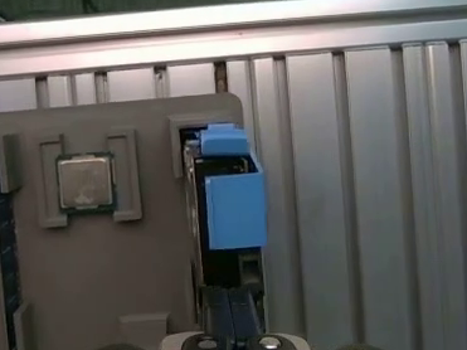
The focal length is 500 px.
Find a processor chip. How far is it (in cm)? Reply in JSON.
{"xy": [86, 183], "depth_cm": 31.2}
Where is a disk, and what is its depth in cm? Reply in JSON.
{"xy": [234, 207], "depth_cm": 17.4}
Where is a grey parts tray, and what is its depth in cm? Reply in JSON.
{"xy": [122, 288], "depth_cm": 32.6}
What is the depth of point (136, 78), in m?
0.331
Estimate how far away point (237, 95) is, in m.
0.333
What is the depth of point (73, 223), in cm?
32.4
